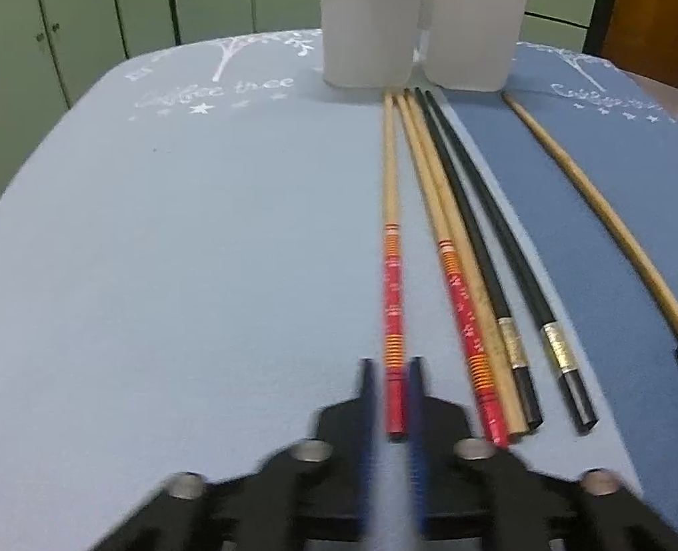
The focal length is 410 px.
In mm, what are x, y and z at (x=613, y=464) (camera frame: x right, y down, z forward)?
(86, 63, 100)

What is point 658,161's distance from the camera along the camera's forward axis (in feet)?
0.711

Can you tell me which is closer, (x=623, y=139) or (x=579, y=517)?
(x=579, y=517)

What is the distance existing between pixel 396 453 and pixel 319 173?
14.1 centimetres

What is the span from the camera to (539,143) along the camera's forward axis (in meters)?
0.222

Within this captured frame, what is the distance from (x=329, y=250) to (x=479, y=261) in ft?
0.199

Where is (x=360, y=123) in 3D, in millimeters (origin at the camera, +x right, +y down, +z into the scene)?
(11, -92, 237)

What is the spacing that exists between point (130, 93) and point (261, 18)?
1.772 meters

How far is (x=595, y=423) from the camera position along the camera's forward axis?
0.108 metres

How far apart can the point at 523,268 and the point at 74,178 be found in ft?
0.852

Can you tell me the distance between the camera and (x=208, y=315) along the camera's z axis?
5.81 inches

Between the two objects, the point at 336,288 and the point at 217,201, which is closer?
the point at 336,288

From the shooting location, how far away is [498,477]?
0.068 m

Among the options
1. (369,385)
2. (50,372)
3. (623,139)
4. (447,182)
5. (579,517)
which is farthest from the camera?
(623,139)

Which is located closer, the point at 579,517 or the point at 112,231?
the point at 579,517

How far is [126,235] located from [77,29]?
1589 mm

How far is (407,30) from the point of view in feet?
0.786

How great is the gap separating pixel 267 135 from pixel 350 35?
0.303 ft

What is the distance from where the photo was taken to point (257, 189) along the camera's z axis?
0.196 m

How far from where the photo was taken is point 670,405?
0.109 metres

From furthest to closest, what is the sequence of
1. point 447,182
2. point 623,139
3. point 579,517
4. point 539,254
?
point 623,139 > point 447,182 > point 539,254 > point 579,517

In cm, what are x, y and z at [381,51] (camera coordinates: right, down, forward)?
(2.5, -15.3, 25.0)

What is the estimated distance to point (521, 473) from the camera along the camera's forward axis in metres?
0.069
